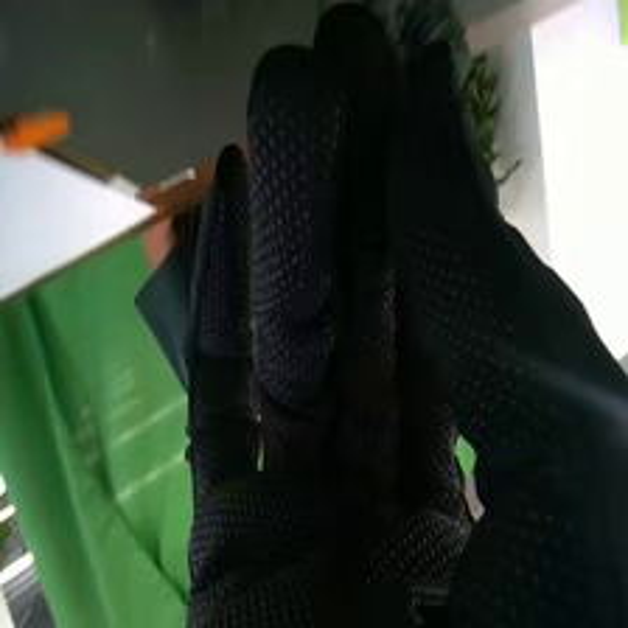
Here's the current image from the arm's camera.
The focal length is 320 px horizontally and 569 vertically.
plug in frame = Nope.
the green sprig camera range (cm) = 252
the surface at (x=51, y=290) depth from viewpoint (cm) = 109
